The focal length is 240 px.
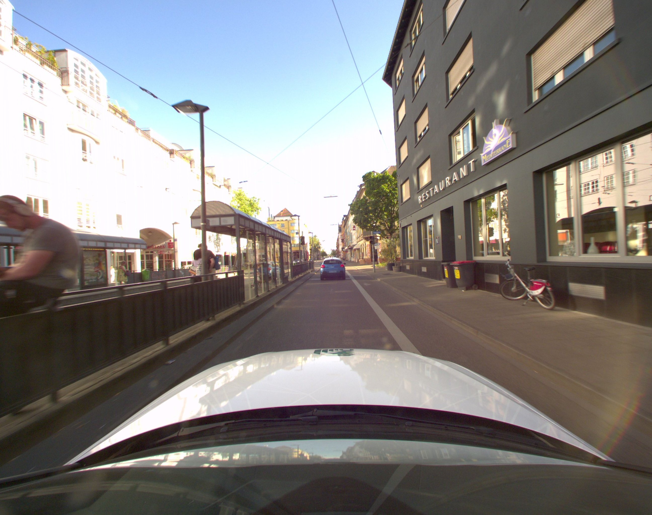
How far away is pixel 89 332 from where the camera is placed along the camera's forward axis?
254 cm

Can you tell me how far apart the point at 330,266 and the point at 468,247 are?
825 cm

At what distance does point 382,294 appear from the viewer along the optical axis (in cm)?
951

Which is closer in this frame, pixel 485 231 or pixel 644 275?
pixel 644 275

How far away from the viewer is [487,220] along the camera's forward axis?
33.5 ft

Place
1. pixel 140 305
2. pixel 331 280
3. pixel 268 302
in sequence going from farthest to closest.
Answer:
pixel 331 280 > pixel 268 302 > pixel 140 305

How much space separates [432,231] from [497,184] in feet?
18.9

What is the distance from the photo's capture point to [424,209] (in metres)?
13.7

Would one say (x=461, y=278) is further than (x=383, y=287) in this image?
No

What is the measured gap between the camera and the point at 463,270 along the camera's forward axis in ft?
28.8

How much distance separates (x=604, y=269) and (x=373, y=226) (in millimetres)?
28031

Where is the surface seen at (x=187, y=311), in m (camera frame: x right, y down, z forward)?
(-2.44, 0.94, 4.17)

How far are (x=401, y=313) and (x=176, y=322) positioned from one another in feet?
16.3

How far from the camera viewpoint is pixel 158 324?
3.48 meters

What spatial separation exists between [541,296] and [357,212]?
2414cm

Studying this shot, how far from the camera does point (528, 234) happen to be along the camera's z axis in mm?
6536

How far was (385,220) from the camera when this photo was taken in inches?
1289

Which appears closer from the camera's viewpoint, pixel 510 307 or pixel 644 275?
pixel 644 275

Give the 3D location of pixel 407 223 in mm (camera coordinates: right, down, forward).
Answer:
(5290, -2233, 16722)

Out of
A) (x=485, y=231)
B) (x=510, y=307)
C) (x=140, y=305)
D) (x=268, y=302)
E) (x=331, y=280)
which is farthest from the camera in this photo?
(x=331, y=280)

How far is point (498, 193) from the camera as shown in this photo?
8.03m

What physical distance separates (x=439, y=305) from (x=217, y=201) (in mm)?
6821

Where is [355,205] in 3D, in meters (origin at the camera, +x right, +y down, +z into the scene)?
(3.20, -6.40, 31.32)
